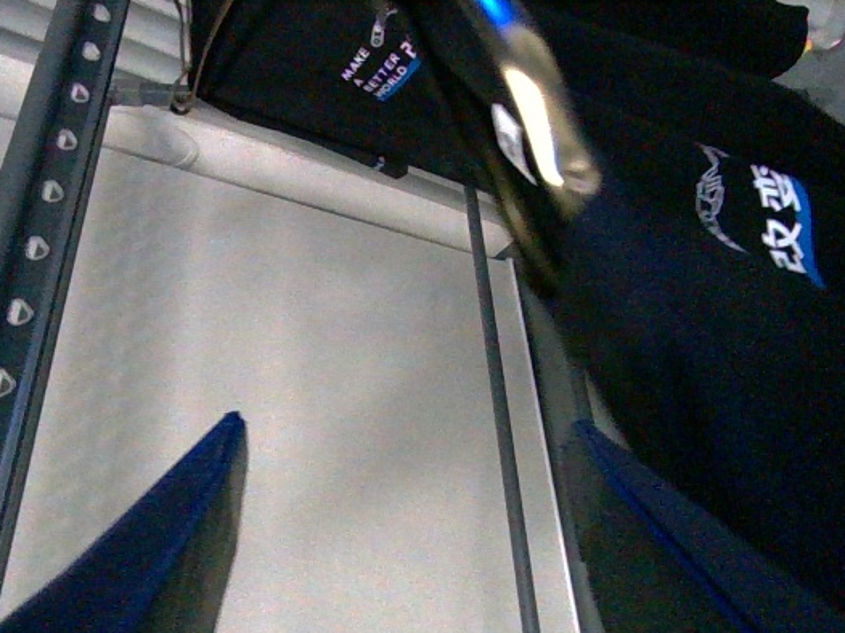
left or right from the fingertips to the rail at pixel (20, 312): Left.
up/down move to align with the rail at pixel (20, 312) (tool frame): Down 0.161m.
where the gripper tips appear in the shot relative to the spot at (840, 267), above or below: Below.
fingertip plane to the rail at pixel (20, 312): 0.316m.
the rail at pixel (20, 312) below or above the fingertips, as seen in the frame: Above.
